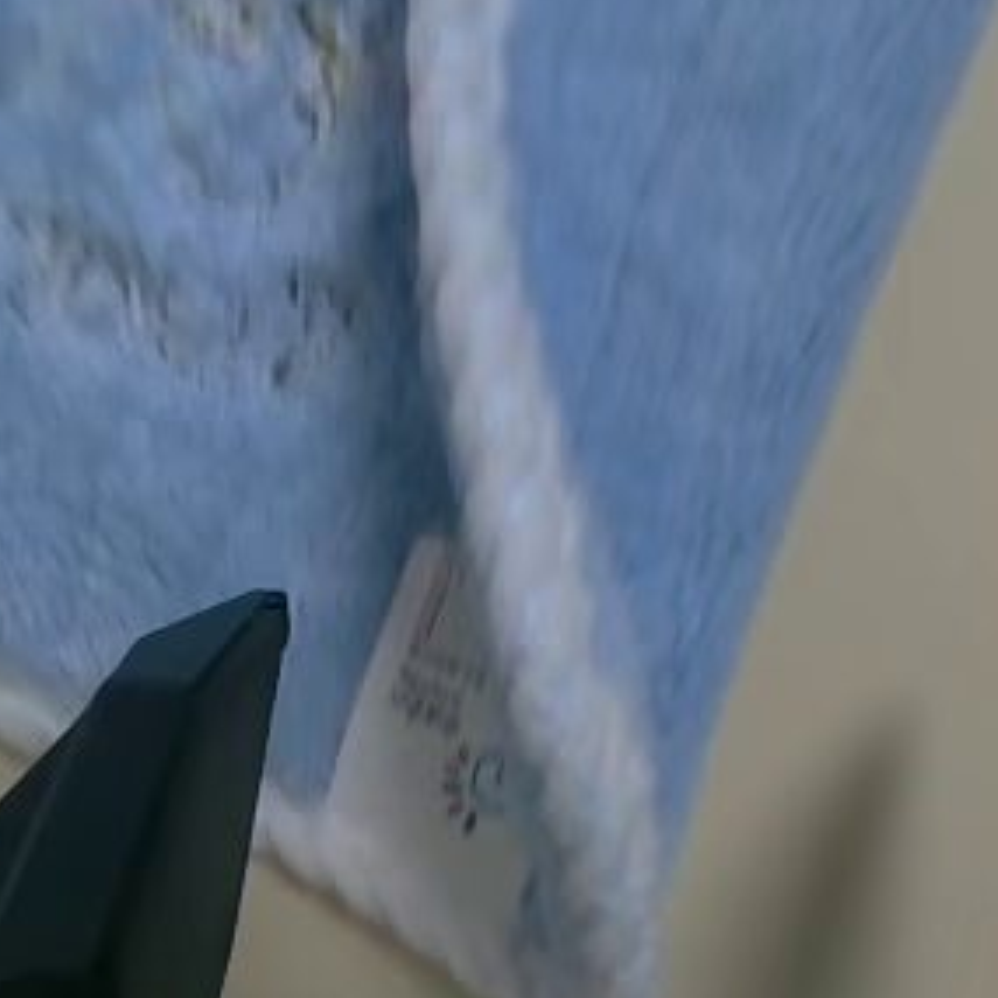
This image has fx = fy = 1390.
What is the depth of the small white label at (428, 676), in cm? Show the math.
Real span ≈ 3.7 cm
Endpoints: (428, 537), (428, 873)
Apparent span = 873 - 537 = 336 px
Depth = focal length * real span / apparent span = 1390 * 3.7 / 336 = 15.3 cm
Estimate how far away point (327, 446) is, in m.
0.141
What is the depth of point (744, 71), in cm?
13.6
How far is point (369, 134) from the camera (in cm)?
13.3
